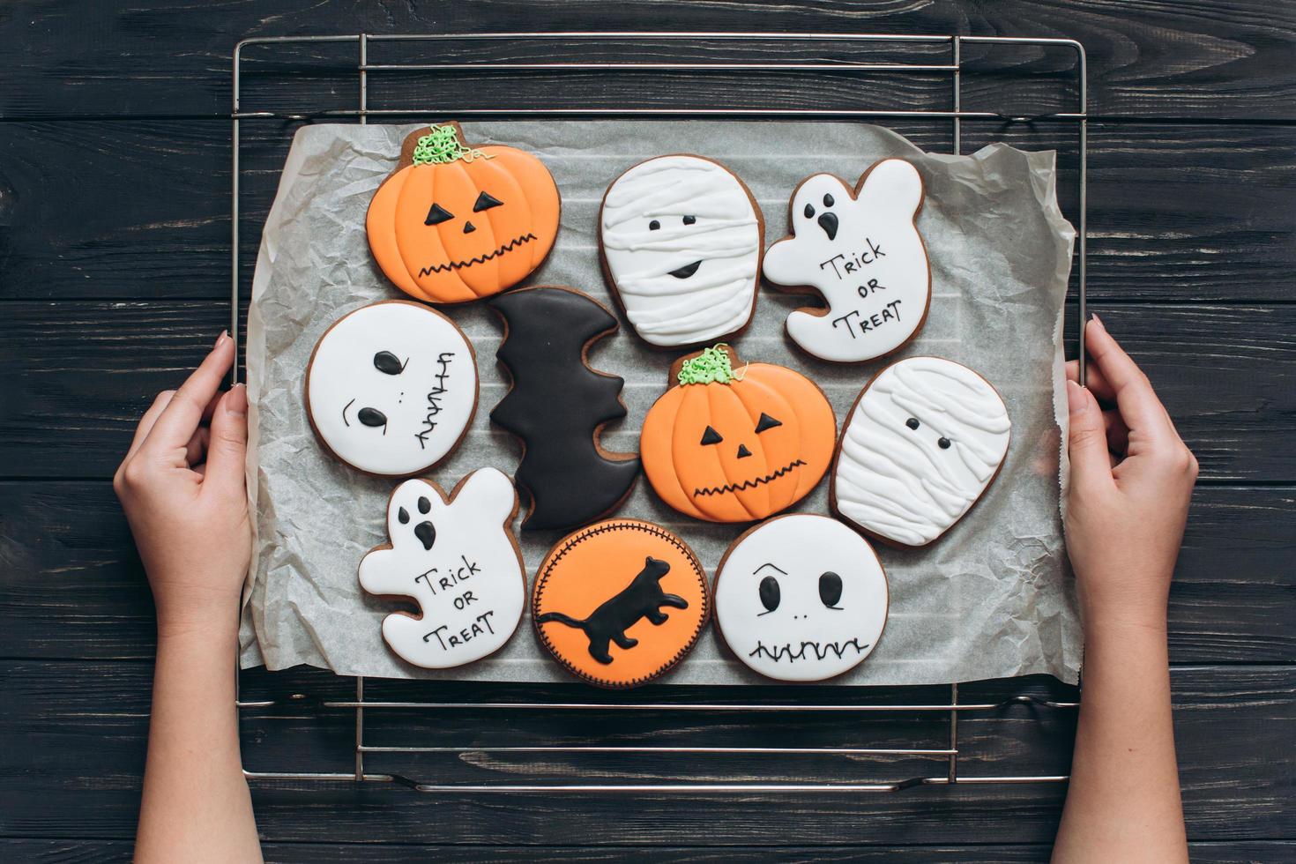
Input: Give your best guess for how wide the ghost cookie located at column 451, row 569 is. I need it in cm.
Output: Approx. 8.6 cm
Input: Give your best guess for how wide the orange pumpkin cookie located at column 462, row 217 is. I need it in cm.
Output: Approx. 10.2 cm
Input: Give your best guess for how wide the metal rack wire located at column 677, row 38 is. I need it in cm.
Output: Approx. 44.6 cm
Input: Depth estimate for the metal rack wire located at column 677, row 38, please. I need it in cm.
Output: Approx. 52.1 cm
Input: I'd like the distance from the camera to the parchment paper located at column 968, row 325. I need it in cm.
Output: Approx. 51.5 cm
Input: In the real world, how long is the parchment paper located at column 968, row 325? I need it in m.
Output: Approx. 0.427 m
